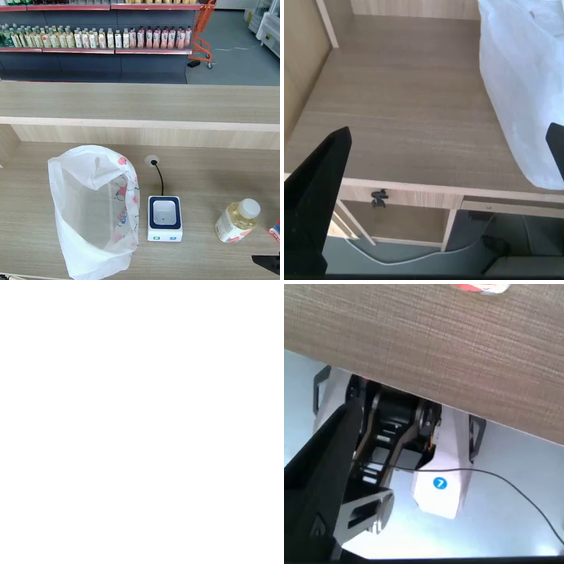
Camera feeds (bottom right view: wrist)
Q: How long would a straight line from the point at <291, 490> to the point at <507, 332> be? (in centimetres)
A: Roughly 21.0 centimetres.
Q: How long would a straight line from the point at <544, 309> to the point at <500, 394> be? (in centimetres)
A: Roughly 8.1 centimetres.
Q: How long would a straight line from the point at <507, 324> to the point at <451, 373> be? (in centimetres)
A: Roughly 6.5 centimetres.
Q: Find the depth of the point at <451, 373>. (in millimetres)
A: The point at <451, 373> sits about 251 millimetres away.
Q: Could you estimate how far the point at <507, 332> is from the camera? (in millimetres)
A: Maybe 227 millimetres.
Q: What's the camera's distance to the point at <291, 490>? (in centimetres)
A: It's 7.9 centimetres away.
